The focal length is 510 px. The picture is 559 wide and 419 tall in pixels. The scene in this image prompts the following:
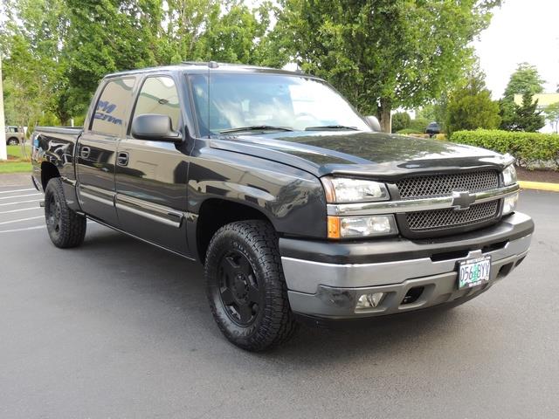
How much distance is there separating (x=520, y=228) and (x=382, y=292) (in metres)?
1.30

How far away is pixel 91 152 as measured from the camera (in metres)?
4.99

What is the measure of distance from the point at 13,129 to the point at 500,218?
153 ft

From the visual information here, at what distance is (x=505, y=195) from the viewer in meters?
3.41

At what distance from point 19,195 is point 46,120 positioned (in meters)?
19.1

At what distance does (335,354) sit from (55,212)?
4.23 meters

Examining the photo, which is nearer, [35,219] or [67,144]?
[67,144]

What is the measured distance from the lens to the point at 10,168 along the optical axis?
1634cm

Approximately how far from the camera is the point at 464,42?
46.7 feet

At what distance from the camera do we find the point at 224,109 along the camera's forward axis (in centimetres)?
390

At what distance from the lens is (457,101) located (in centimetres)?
2073

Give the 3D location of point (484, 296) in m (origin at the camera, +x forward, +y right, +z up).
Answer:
(4.42, 1.76, -0.75)

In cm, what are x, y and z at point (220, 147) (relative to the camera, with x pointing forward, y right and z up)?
(346, -40, 42)

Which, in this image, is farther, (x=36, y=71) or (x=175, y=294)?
(x=36, y=71)

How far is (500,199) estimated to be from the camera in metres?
3.41

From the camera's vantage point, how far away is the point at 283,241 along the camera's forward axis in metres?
2.88

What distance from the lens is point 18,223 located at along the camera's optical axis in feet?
25.5

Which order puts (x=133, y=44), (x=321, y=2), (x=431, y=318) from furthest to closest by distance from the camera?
(x=133, y=44)
(x=321, y=2)
(x=431, y=318)

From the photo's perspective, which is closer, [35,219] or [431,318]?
[431,318]

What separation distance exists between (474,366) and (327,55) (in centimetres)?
1126

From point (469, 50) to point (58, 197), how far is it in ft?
41.1

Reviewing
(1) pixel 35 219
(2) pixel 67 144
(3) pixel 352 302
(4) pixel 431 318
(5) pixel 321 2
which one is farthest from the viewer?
(5) pixel 321 2

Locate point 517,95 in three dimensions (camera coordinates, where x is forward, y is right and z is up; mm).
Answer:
(53188, 24640, 11800)
